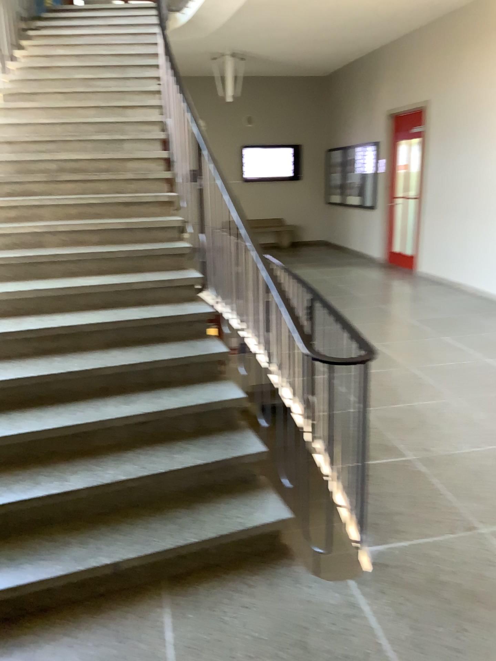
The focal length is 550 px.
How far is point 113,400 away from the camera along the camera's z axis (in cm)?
281

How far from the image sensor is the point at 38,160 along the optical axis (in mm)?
4543

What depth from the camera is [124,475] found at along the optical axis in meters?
2.39

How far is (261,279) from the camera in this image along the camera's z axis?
8.46 ft

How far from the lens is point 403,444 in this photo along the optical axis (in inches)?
125

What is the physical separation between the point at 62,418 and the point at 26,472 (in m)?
0.30

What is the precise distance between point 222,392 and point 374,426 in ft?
3.57

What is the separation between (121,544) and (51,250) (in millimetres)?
2185

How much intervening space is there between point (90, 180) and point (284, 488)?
2.93 m

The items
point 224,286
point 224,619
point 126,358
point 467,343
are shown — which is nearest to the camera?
point 224,619

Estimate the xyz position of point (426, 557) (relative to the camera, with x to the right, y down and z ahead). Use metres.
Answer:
(0.74, 0.96, 2.26)

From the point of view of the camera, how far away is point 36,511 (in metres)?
2.29

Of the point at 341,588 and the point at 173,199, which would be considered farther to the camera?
the point at 173,199

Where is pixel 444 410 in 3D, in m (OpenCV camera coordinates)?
(1.29, 0.57, 3.60)

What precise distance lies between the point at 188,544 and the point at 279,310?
105 centimetres

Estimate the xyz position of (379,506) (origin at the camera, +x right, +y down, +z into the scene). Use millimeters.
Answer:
(629, 866, 2611)

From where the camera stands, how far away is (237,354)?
308 centimetres

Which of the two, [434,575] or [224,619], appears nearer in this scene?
[224,619]

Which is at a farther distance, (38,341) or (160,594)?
(38,341)

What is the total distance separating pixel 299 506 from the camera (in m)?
2.34

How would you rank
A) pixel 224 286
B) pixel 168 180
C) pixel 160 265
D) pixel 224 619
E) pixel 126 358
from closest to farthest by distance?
pixel 224 619 < pixel 126 358 < pixel 224 286 < pixel 160 265 < pixel 168 180

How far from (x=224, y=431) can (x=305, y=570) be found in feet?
2.57

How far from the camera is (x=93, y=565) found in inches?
82.0
